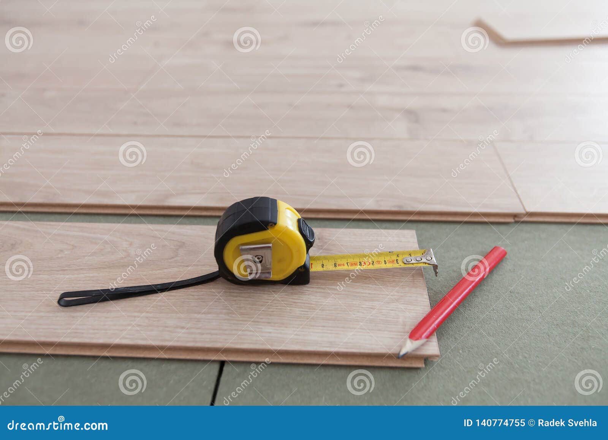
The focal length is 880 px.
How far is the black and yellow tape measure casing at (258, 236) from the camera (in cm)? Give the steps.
Edge pixels: (214, 241), (314, 241)
True span parallel to the image plane ≈ 7.9 cm
Span in pixels = 314 - 214 = 100 px
Depth = focal length × true span / span in pixels = 880 × 7.9 / 100 = 69.5 cm
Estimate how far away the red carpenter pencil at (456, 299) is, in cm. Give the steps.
Edge pixels: (502, 247), (398, 357)
True span parallel to the image plane ≈ 12.4 cm
Span in pixels = √((502 - 398)² + (357 - 247)²) = 151 px
Depth = focal length × true span / span in pixels = 880 × 12.4 / 151 = 72.3 cm
